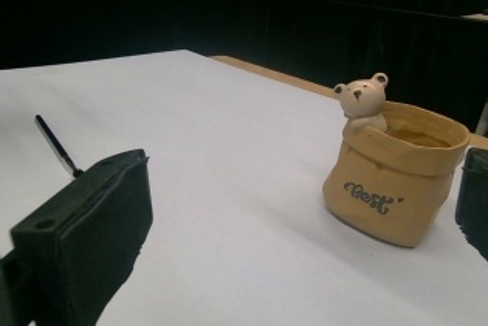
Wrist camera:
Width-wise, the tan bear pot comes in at 7.3 centimetres.
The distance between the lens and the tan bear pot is 21.0 centimetres.
